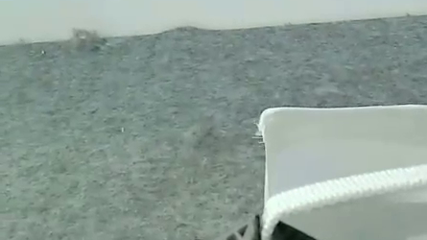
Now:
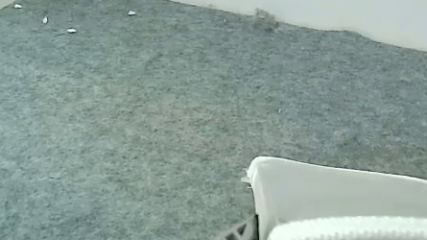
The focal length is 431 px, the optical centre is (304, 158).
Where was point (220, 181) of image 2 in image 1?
[65, 229]
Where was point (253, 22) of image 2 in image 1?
[76, 45]
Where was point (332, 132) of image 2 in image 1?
[184, 135]
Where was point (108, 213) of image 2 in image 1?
out of view
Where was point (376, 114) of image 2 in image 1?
[228, 102]
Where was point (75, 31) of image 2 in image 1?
out of view
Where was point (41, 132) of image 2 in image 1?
out of view
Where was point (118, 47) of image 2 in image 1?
out of view
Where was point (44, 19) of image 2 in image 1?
out of view
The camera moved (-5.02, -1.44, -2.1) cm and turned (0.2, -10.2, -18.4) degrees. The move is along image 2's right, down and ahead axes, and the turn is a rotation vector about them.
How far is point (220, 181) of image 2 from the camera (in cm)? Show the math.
In image 1: (65, 229)
Lens distortion: small
Without the rotation = (65, 229) rotated by (-0.2, 10.2, 18.4) degrees = (147, 164)
Shift in x = 147 − 220 = -73 px
Pixels from centre = 147 − 304 = -157 px
Depth = (focal length × move right − pixels from centre × move ahead) / shift = (431 × (-5.02) − (-157) × (-2.1)) / (-73) = (-2163.62 − 329.7) / (-73) = -2493.32 / (-73) = 34.2 cm
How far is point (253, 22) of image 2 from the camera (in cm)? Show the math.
In image 1: (76, 45)
Lens distortion: small
Without the rotation = (76, 45) rotated by (-0.2, 10.2, 18.4) degrees = (208, 4)
Shift in x = 208 − 253 = -45 px
Pixels from centre = 208 − 304 = -96 px
Depth = (focal length × move right − pixels from centre × move ahead) / shift = (431 × (-5.02) − (-96) × (-2.1)) / (-45) = (-2163.62 − 201.6) / (-45) = -2365.22 / (-45) = 52.6 cm
